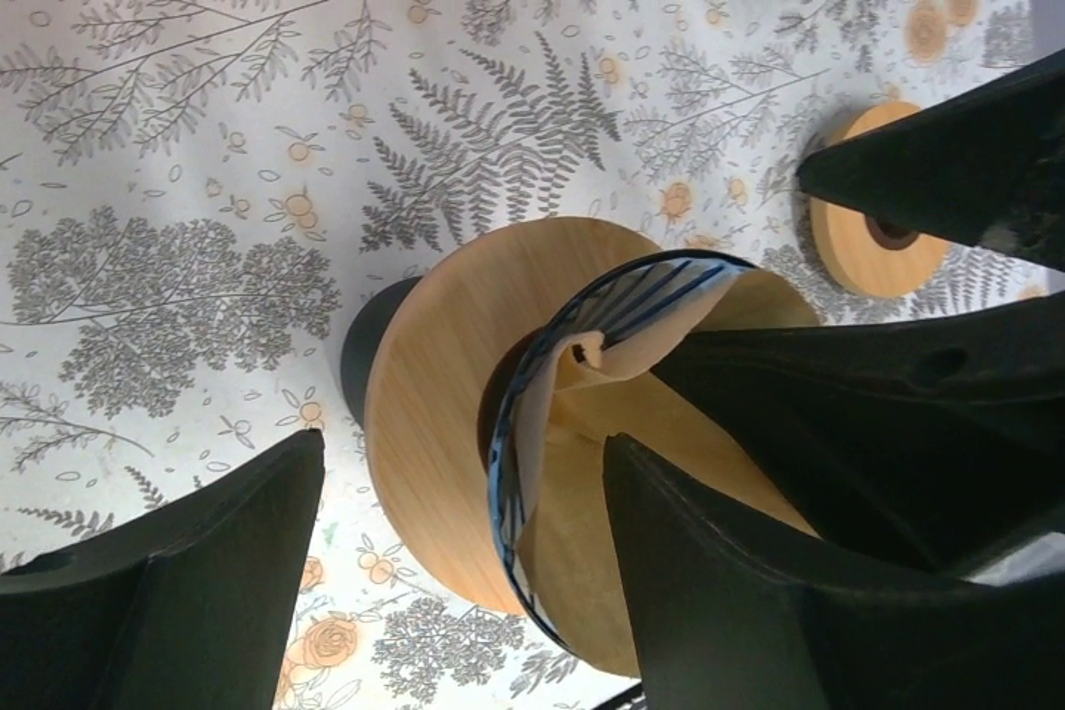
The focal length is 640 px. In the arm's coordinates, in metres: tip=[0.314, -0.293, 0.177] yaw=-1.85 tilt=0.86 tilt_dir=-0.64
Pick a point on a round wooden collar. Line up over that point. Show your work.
Round wooden collar: at (435, 385)
Spot straight below the gripper: (430, 423)
Gap right in the image ≈ 0.001 m
Gap up in the image ≈ 0.011 m
Image right, in the arm's axes = (cos(yaw), sin(yaw)) = (cos(-1.85), sin(-1.85)) = (-0.276, -0.961)
Image up, in the arm's axes = (-sin(yaw), cos(yaw)) = (0.961, -0.276)
Move = gap right × image right + gap up × image up = 0.001 × (-0.276, -0.961) + 0.011 × (0.961, -0.276) = (0.010, -0.004) m
Goal = tip + move = (0.314, -0.293) + (0.010, -0.004) = (0.324, -0.297) m
Length of the move = √(0.010² + (-0.004)²) = 0.011 m
Already lined up (within 0.02 m)? 0.011 < 0.02, so yes
